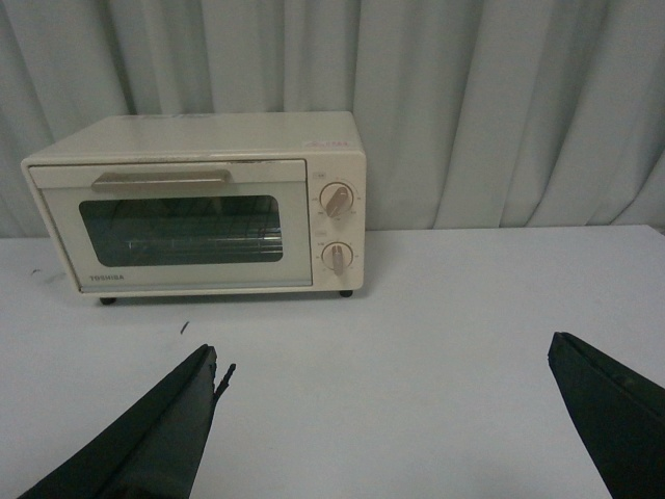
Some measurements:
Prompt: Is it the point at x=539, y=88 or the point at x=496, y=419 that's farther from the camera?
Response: The point at x=539, y=88

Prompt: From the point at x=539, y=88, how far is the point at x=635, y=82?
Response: Roughly 0.121 metres

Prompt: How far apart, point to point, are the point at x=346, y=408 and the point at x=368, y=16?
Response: Roughly 0.453 metres

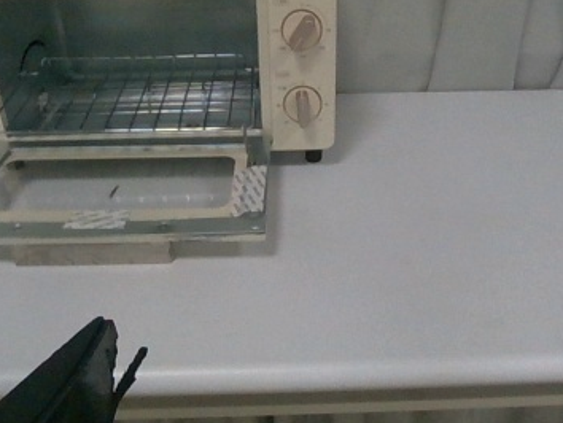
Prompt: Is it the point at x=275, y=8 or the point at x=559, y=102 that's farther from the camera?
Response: The point at x=559, y=102

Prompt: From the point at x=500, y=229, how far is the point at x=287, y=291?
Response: Roughly 0.211 metres

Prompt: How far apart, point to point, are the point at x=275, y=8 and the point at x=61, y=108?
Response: Roughly 0.272 metres

